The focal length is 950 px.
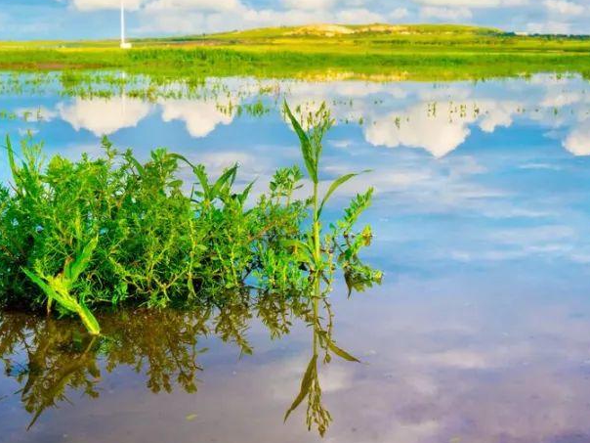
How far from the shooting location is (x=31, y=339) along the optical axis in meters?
7.47

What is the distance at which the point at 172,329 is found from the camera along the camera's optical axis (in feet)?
25.1

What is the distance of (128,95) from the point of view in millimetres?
30002

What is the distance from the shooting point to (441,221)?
11306 mm

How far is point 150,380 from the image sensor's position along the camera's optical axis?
6.65 m

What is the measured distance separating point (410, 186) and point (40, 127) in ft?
35.2

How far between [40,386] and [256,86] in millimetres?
28902

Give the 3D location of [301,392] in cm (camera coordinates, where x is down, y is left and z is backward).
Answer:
(114, -4, -642)

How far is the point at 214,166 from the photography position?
50.1ft

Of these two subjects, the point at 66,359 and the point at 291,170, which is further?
the point at 291,170

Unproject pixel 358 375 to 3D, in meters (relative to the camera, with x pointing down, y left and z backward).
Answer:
(1.06, -0.45, -6.68)

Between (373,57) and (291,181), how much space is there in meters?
53.3

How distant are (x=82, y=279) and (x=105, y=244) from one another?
1.11ft

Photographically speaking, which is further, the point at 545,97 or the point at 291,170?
the point at 545,97

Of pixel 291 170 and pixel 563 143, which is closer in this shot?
pixel 291 170

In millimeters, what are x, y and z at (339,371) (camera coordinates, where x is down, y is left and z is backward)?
(1052, -314, -6773)

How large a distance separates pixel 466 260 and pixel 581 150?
9.40 m

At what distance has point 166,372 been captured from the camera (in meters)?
6.80

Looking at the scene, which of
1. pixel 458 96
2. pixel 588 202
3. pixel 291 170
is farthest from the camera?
pixel 458 96

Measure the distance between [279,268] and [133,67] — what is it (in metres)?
41.2

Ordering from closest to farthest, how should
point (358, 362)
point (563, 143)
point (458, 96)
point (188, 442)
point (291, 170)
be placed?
point (188, 442) → point (358, 362) → point (291, 170) → point (563, 143) → point (458, 96)

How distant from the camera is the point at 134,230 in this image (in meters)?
7.92

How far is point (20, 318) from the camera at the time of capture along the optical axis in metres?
7.96
